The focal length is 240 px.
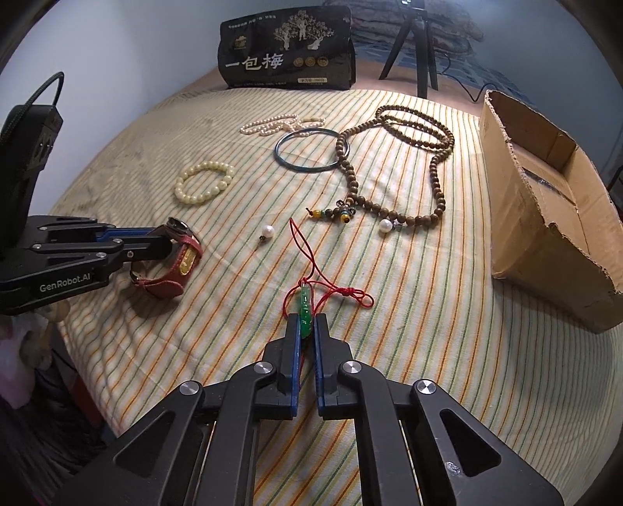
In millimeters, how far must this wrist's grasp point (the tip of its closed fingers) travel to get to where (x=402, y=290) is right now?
57

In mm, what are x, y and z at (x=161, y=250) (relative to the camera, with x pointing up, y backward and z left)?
(6, -149, 104)

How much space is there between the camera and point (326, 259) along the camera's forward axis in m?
0.146

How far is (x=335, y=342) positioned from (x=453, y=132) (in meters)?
0.276

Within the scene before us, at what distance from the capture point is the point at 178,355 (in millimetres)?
122

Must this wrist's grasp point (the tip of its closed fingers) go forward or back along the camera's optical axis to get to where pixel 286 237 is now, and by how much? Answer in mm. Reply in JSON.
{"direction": "forward", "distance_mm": 28}

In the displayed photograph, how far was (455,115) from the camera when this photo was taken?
9.79 inches

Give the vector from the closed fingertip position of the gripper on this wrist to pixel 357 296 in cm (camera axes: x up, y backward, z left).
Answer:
(1.5, -0.2, -2.7)

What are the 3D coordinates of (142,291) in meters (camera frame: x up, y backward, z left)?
(-0.024, -0.147, 0.122)

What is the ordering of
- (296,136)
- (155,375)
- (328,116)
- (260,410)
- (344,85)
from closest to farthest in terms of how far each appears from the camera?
(260,410)
(155,375)
(296,136)
(328,116)
(344,85)

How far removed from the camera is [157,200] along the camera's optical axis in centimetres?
20.0

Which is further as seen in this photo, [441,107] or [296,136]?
[441,107]

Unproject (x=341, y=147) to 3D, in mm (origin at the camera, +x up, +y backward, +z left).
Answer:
(98, -193, -31)

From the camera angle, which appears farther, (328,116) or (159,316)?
(328,116)

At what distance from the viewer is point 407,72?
38.0 centimetres

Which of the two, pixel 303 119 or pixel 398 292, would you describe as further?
pixel 303 119

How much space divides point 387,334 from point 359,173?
128 millimetres

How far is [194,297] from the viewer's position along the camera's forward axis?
14.2cm

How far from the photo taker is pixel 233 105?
29.7 cm

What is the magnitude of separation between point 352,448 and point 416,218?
145 millimetres

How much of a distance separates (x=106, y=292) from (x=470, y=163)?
1.177 feet

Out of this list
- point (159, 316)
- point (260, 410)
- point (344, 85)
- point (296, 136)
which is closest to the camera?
point (260, 410)

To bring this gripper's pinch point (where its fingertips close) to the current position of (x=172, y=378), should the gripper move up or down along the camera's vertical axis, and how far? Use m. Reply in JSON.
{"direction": "down", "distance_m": 0.035}

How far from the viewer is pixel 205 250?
0.525ft

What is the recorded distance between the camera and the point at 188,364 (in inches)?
4.66

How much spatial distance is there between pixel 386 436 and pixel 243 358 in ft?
0.303
